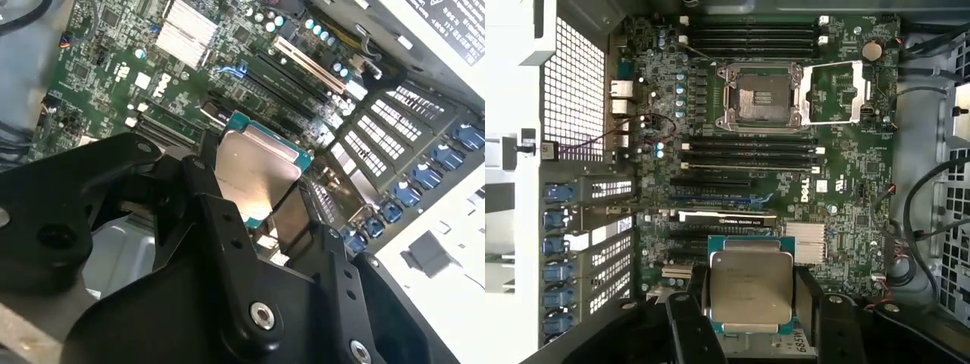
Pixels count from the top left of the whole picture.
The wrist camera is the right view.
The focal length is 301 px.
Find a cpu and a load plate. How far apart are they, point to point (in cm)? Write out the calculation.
Cpu: at (750, 286), depth ≈ 15.6 cm
Load plate: at (835, 93), depth ≈ 32.5 cm
Offset in the image plane ≈ 18.5 cm
Depth offset = 32.5 - 15.6 = 16.9 cm
Straight-line distance = √(offset in the image plane² + depth offset²) = √(18.5² + 16.9²) = 25.1 cm
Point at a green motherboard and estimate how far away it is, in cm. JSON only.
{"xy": [849, 197], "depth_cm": 33.1}
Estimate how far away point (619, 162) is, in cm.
32.9
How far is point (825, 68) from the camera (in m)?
0.32
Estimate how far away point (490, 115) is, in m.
0.38
